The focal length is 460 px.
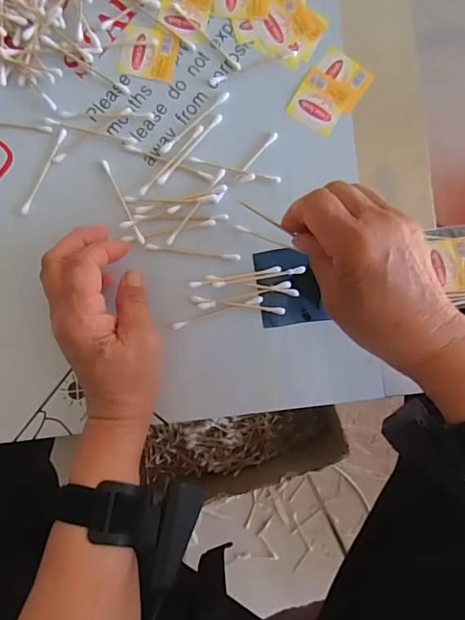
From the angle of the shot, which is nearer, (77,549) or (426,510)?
(77,549)

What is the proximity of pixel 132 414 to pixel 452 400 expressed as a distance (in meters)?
0.19

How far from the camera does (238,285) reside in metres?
0.35

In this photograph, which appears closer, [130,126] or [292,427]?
[130,126]

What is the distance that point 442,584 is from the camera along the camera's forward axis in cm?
32.7

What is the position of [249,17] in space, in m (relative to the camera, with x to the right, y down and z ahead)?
(0.013, -0.232, 0.361)

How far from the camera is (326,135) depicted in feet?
1.19

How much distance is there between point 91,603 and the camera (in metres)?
0.25

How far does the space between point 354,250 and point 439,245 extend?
0.454 ft

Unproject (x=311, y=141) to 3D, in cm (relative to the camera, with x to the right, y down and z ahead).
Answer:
(6.2, -13.3, 36.1)

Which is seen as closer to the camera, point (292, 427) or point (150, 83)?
point (150, 83)

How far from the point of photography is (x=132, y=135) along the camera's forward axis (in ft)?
1.17

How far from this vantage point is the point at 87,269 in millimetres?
295

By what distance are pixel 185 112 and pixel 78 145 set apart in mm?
87

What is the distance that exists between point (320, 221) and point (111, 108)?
204mm

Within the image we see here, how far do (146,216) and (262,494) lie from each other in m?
0.60

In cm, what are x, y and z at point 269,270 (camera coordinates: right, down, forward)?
(2.9, -3.1, 35.7)

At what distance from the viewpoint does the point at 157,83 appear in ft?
1.18

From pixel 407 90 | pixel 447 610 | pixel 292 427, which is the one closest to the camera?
pixel 447 610

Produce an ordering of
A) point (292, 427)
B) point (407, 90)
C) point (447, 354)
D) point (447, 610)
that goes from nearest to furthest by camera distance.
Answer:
point (447, 354), point (447, 610), point (407, 90), point (292, 427)

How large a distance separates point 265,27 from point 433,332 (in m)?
0.27

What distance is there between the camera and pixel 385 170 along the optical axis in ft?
1.18

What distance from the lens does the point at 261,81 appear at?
36.0cm
